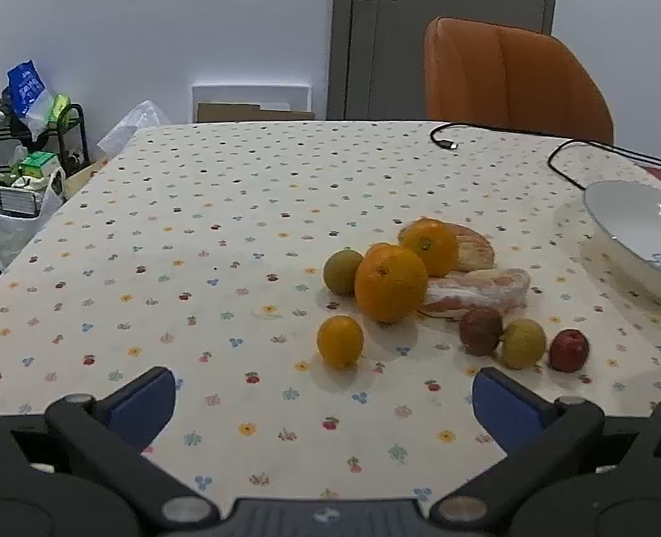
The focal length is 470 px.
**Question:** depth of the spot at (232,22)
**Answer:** 157 centimetres

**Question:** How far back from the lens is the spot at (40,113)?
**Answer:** 150 centimetres

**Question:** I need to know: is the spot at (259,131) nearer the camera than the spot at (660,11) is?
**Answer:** Yes

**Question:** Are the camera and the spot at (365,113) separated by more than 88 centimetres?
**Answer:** Yes

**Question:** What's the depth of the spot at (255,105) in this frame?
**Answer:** 171 centimetres

